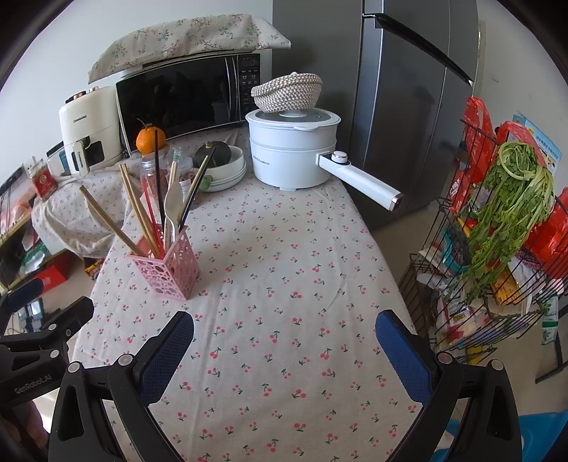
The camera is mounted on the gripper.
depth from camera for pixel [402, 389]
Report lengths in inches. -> 8.6 in
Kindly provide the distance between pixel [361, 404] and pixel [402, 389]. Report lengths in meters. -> 0.061 m
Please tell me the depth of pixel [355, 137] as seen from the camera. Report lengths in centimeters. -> 55.4 cm
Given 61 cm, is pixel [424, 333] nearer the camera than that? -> Yes
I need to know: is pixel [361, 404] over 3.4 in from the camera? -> Yes
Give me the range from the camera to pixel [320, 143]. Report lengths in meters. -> 0.446 m
